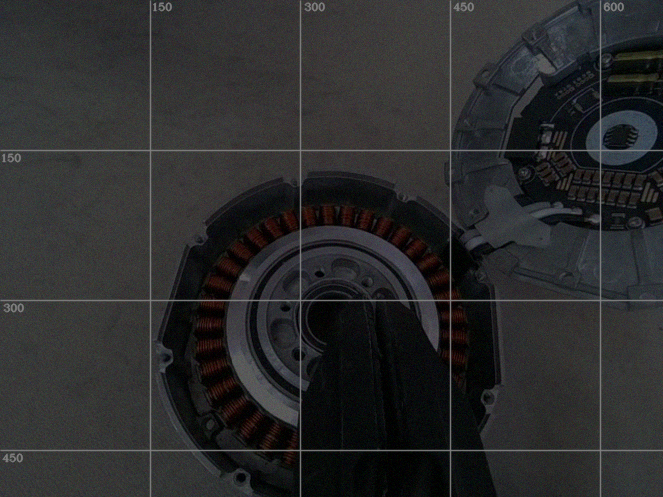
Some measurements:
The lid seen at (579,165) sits 11 cm from the camera.
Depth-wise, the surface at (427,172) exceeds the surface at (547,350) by 3 cm.
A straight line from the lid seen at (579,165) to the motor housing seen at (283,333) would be 9 cm long.
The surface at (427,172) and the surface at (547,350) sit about 8 cm from each other.
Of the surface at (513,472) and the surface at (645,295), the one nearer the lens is the surface at (645,295).
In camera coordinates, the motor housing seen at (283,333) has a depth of 11 cm.
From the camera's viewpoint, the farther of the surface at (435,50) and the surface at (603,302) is the surface at (435,50).
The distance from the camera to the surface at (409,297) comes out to 11 cm.
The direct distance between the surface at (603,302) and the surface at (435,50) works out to 15 cm.
